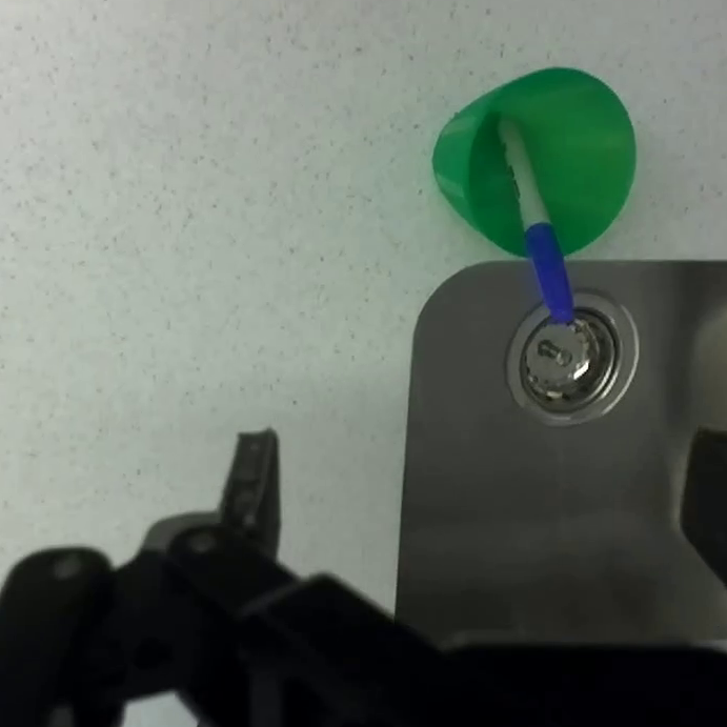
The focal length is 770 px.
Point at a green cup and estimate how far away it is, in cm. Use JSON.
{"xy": [566, 108], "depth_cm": 34.9}
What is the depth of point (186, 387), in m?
0.399
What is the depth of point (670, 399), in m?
0.560
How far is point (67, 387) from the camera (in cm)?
38.6
